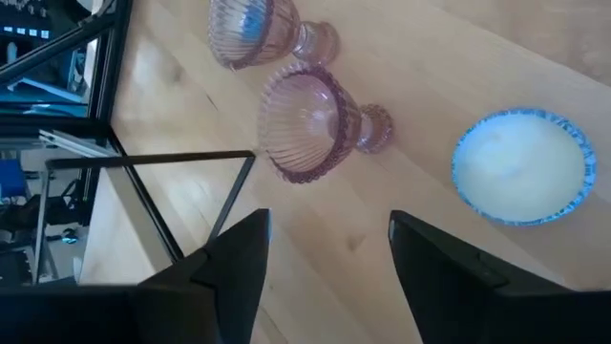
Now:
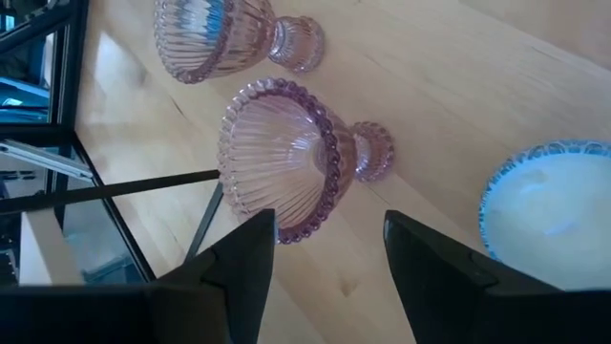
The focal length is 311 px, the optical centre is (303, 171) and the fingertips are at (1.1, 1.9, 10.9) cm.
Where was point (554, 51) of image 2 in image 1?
[509, 44]
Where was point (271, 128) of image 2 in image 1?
[298, 102]
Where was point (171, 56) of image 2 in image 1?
[219, 49]
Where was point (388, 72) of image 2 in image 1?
[388, 64]
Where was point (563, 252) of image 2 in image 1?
[511, 190]
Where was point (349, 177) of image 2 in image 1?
[353, 143]
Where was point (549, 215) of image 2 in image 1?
[502, 162]
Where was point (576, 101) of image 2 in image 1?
[526, 82]
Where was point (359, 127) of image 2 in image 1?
[365, 108]
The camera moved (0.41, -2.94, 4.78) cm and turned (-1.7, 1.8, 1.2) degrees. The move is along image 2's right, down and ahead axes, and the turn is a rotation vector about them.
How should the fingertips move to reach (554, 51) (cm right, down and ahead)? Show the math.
In image 1: (509, 44)
Lens distortion: small
With the camera's turn undone = (509, 44) rotated by (1.7, -1.8, -1.2) degrees = (495, 32)
Parallax in x = 495 - 554 = -59 px
Pixels from centre = 495 - 303 = 192 px
Depth = (focal length * move right - pixels from centre * move ahead) / parallax = (311 * 0.41 - 192 * 4.78) / (-59) = (127.51 - 917.76) / (-59) = -790.25 / (-59) = 13.4 cm
Right of the camera = (x - centre x) * depth / focal length = (554 - 303) * 13.4 / 311 = 10.8 cm
Down from the camera = (y - centre y) * depth / focal length = (51 - 171) * 13.4 / 311 = -5.2 cm
Offset = (right, down, depth) - fingertips = (10.8, -5.2, 13.4) - (1.1, 1.9, 10.9) = (9.7, -7.1, 2.5) cm
Between the fingers? no
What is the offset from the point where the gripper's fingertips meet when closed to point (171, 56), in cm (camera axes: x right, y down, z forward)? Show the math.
In image 1: (219, 49)
Lens distortion: small
With the camera's turn undone = (219, 49) rotated by (1.7, -1.8, -1.2) degrees = (205, 39)
Parallax in x = 205 - 171 = 34 px
Pixels from centre = 205 - 303 = -98 px
Depth = (focal length * move right - pixels from centre * move ahead) / parallax = (311 * 0.41 - (-98) * 4.78) / 34 = (127.51 - (-468.44)) / 34 = 595.95 / 34 = 17.5 cm
Right of the camera = (x - centre x) * depth / focal length = (171 - 303) * 17.5 / 311 = -7.4 cm
Down from the camera = (y - centre y) * depth / focal length = (56 - 171) * 17.5 / 311 = -6.5 cm
Offset = (right, down, depth) - fingertips = (-7.4, -6.5, 17.5) - (1.1, 1.9, 10.9) = (-8.5, -8.4, 6.6) cm
Between the fingers? no
